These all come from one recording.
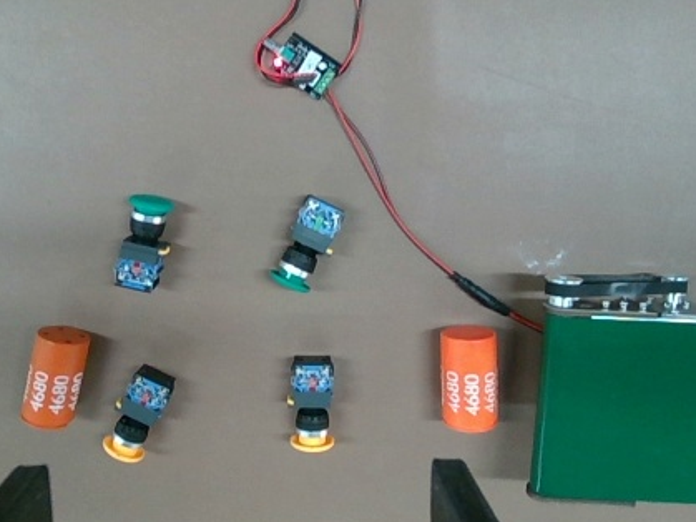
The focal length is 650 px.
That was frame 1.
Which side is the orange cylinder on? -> Left.
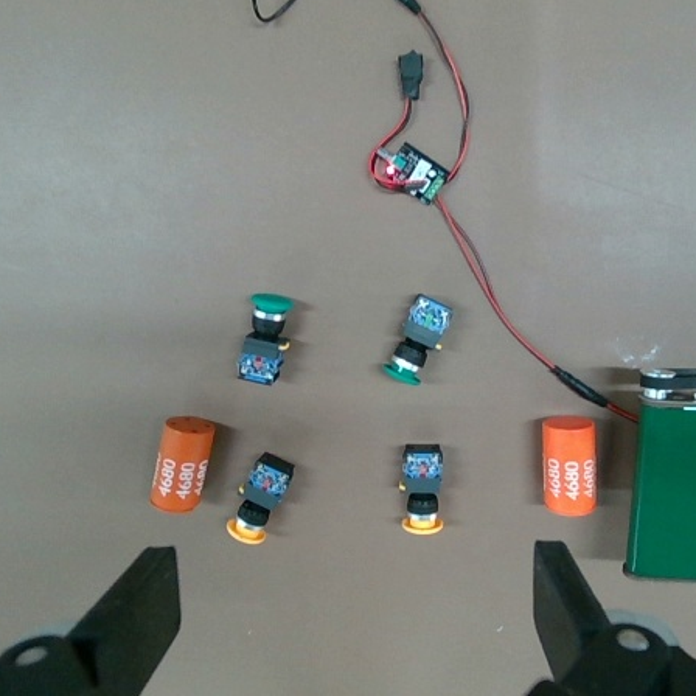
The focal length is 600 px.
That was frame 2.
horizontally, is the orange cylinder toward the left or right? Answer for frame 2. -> Left.
